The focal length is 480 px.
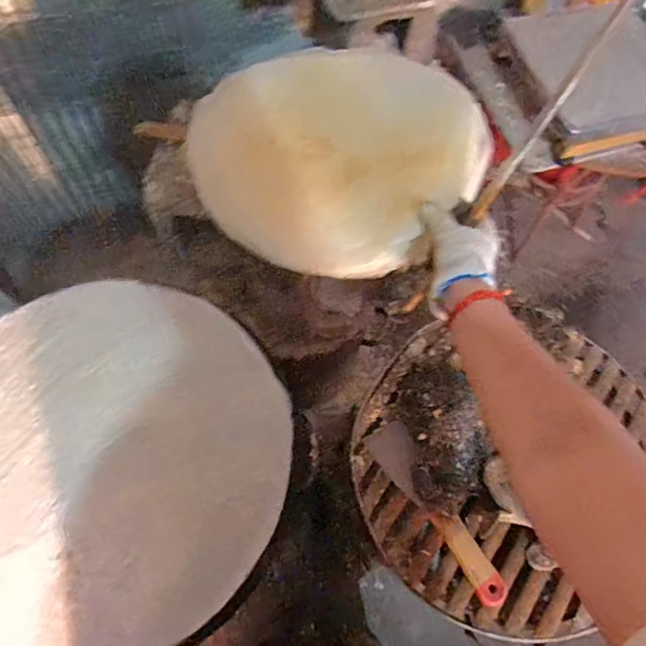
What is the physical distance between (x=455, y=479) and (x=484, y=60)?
1100 mm

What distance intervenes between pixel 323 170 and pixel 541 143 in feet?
2.331

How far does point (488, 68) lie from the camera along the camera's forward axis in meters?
1.210

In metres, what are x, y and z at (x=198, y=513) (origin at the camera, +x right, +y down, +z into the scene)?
(-0.119, 0.184, 0.463)

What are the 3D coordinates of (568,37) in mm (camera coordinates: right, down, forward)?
(525, -612, 1028)

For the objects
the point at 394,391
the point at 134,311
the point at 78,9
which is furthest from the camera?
the point at 78,9

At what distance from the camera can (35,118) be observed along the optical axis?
1.200 meters

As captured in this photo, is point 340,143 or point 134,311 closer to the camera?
point 134,311

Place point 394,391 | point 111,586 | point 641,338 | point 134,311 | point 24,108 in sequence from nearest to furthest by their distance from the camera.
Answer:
1. point 111,586
2. point 134,311
3. point 394,391
4. point 24,108
5. point 641,338

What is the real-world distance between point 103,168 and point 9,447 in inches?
42.95

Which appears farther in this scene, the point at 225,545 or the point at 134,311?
the point at 134,311

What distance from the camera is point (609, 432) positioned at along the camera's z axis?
1.151 ft

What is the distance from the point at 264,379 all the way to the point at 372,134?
0.379 metres

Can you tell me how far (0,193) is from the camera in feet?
4.216

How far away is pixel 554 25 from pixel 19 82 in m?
1.217

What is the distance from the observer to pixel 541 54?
3.526 ft

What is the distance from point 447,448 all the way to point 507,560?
13.4 centimetres

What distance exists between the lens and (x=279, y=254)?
60.7cm

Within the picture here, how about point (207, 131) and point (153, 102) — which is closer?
point (207, 131)

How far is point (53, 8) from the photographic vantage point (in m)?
1.041

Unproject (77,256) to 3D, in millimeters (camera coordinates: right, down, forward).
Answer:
(-745, -202, 1458)

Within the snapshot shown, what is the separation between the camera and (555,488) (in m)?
0.367

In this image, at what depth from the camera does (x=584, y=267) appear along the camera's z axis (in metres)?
1.576
